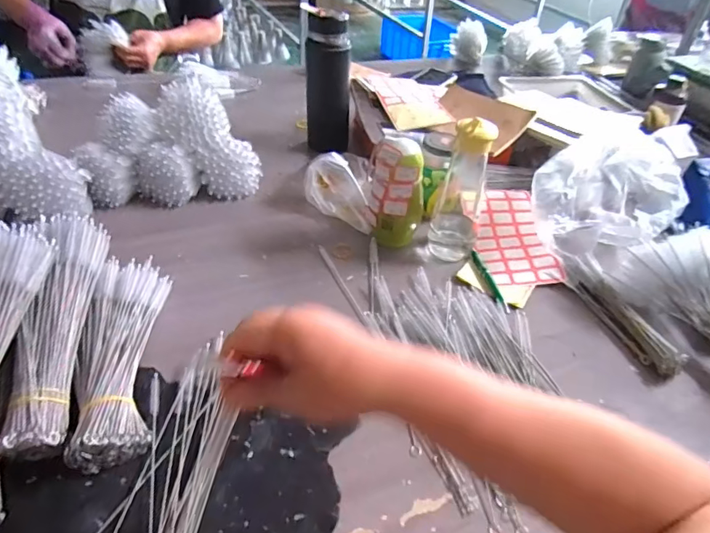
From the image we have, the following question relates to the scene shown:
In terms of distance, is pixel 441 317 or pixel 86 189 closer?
pixel 441 317

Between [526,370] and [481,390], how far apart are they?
28.7 centimetres

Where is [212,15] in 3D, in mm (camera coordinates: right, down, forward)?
(-407, -721, 1385)

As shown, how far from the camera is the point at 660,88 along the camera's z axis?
38.13 inches

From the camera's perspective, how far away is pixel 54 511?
1.356 feet

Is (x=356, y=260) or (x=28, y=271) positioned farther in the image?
(x=356, y=260)

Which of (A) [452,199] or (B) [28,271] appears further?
(A) [452,199]

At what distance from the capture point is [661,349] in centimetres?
54.4

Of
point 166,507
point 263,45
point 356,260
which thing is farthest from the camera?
point 263,45

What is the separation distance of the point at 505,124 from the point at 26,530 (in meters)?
0.834

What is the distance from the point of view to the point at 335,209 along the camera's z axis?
0.751 m

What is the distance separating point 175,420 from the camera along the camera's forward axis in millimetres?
475

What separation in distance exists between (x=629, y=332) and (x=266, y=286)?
1.553ft

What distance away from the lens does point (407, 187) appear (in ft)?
2.095

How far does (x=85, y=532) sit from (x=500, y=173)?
2.458ft

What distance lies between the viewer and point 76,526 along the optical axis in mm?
403

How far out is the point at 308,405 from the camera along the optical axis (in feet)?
0.959

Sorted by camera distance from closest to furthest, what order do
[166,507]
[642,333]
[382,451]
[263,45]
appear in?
[166,507], [382,451], [642,333], [263,45]

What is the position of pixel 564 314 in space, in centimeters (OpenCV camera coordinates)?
(28.0, 6.4, 60.9)

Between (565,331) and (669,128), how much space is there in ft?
1.738

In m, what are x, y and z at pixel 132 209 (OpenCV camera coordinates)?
(-0.340, -0.087, 0.745)

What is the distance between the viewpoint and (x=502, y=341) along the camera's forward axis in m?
0.551

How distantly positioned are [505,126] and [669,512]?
27.55 inches
